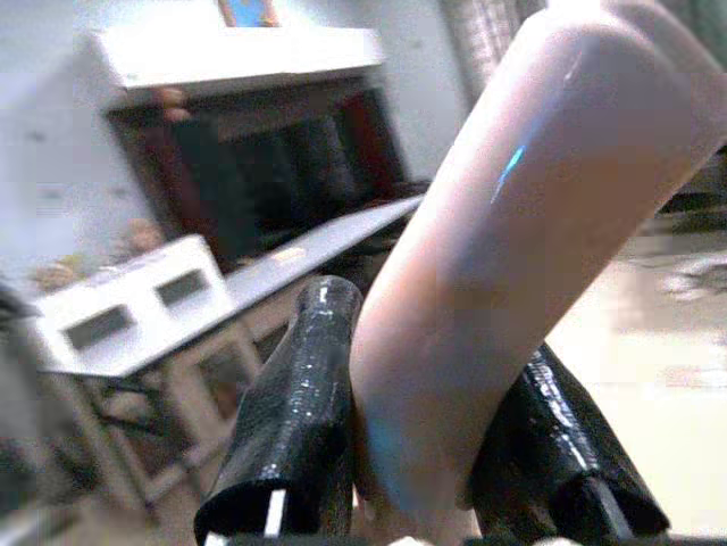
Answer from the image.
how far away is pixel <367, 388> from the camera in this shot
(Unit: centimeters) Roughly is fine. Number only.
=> 6
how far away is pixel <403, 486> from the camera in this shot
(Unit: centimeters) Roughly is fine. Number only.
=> 6
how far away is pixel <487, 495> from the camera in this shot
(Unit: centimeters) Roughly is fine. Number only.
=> 6
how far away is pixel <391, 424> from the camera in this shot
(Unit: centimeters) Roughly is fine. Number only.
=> 6
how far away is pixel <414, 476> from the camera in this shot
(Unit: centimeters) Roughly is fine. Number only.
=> 6
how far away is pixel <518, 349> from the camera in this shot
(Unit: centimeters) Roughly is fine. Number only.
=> 6
